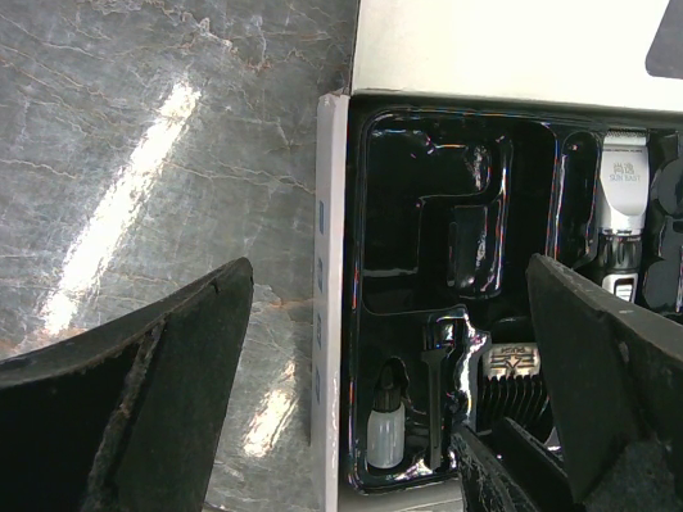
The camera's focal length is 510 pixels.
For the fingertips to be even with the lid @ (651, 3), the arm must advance 13.6 centimetres.
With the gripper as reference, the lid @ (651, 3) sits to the right.
